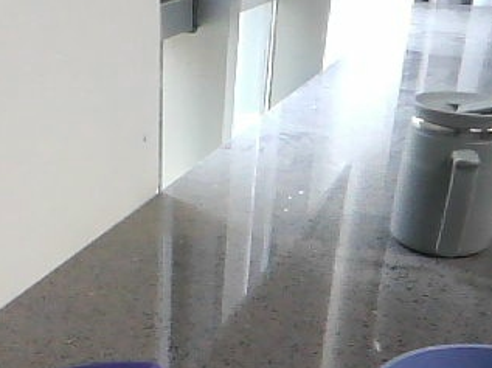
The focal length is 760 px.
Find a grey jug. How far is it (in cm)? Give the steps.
Location: (455, 159)
Endpoints: (436, 255), (469, 94)
Size in pixels = √((469 - 436)² + (255 - 94)²) = 164 px
Actual size ≈ 13.8 cm
Depth = focal length · actual size / size in pixels = 760 · 13.8 / 164 = 64.0 cm
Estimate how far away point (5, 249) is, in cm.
54.9
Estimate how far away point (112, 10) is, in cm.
61.3
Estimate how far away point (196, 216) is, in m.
0.714
